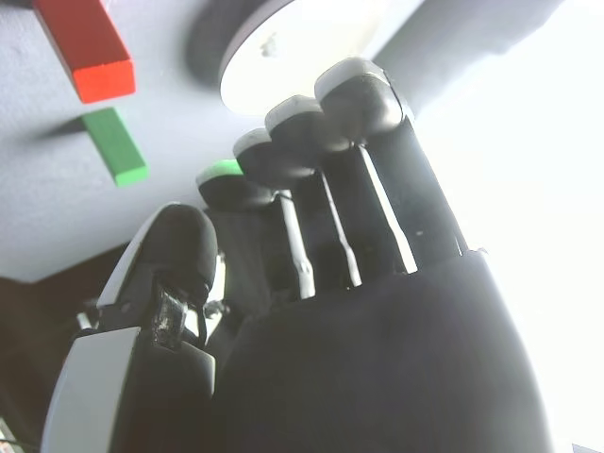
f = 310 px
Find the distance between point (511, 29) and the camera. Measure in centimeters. Its depth is about 37.6 centimeters.
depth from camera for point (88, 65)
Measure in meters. It's roughly 0.141 meters from the lens.
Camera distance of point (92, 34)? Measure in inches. Looks like 5.7 inches.
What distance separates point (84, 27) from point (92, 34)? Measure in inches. Roughly 0.2 inches in a straight line.
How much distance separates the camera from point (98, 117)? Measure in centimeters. 25.8 centimeters, roughly.
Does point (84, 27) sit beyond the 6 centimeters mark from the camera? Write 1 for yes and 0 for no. 1
